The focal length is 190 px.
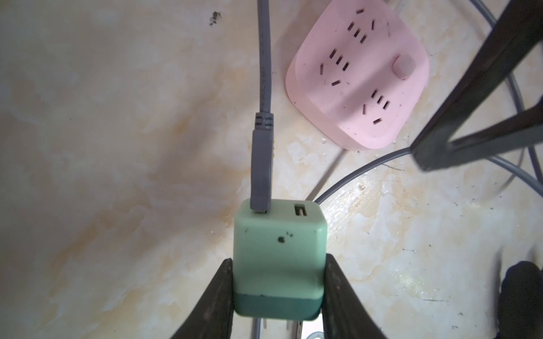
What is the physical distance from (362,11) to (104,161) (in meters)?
0.209

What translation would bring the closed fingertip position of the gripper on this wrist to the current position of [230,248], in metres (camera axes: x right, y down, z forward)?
(-0.034, 0.012, 0.053)

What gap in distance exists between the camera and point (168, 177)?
13.8 cm

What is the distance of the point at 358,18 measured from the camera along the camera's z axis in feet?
0.456

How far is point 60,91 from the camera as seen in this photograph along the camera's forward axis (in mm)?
123

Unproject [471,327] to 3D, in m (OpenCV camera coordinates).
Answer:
(0.210, 0.165, 0.202)

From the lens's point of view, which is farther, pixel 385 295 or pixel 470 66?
pixel 385 295

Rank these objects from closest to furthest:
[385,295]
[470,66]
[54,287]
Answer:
[470,66]
[54,287]
[385,295]

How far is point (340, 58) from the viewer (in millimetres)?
136

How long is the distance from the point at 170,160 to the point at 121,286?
0.088 meters

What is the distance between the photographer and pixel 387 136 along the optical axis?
145 millimetres

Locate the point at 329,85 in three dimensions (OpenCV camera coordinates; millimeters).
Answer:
(39, -51, 134)

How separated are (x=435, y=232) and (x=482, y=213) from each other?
6.6 centimetres

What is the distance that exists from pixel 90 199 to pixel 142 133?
0.053 m

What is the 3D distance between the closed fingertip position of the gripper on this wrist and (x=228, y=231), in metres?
0.063

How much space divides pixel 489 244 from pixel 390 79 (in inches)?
8.53

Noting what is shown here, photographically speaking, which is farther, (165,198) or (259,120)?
(165,198)

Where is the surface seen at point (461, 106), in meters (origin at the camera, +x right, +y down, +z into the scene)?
(0.079, -0.022, 0.080)

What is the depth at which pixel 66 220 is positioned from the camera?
0.124m

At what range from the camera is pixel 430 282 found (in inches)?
7.50

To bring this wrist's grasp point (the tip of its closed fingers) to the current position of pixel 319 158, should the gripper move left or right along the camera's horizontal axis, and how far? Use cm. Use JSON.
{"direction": "right", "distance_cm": 3.9}

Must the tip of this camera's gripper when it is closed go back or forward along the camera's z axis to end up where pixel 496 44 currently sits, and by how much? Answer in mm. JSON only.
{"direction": "back", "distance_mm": 20}

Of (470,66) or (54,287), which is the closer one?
(470,66)

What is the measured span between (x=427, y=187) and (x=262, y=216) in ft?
0.630

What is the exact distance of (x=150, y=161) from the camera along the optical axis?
13.5 centimetres

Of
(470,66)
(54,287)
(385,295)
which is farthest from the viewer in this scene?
(385,295)

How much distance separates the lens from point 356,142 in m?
0.142
